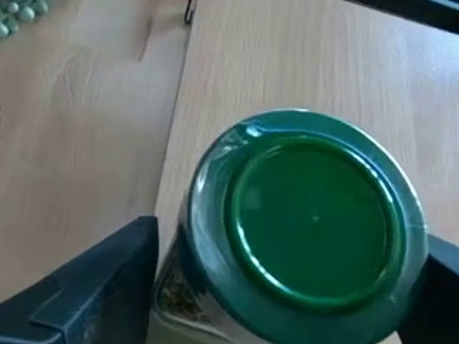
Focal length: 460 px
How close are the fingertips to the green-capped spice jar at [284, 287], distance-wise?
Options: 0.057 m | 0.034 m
0.034 m

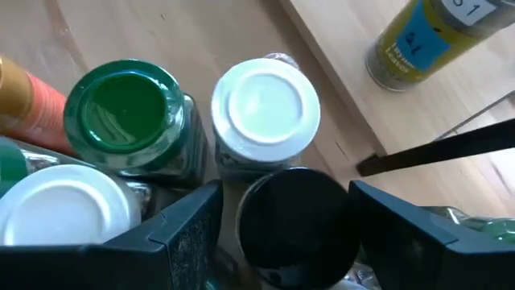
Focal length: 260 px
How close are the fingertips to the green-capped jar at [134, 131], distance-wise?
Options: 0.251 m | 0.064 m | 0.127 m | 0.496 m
0.064 m

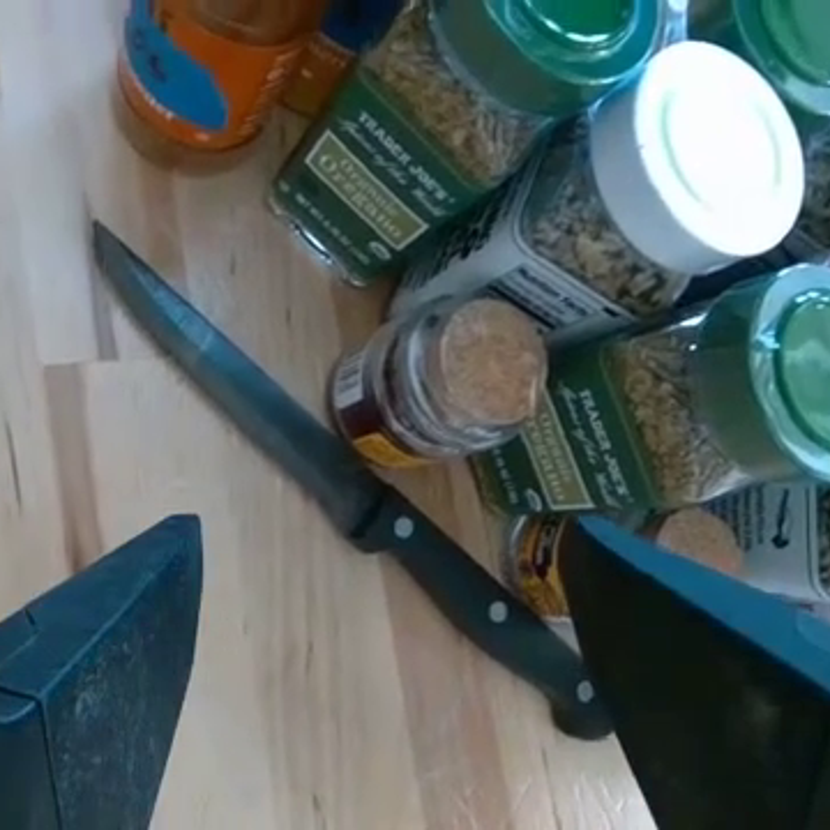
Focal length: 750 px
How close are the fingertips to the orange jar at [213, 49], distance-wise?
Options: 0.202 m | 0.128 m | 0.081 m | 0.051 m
0.128 m

